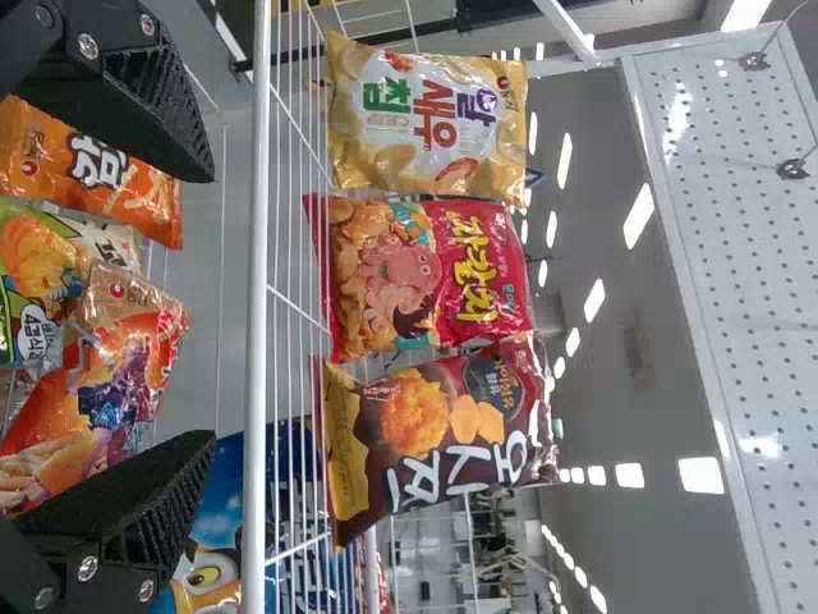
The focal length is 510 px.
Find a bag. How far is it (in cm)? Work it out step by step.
Location: (422, 124)
Edges: (330, 109), (526, 130)
Size in the image = √((526 - 330)² + (130 - 109)²) = 197 px
Physical size ≈ 22.5 cm
Depth = focal length · physical size / size in the image = 510 · 22.5 / 197 = 58.2 cm
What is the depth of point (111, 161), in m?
0.50
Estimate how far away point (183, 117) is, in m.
0.13
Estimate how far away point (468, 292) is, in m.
0.51
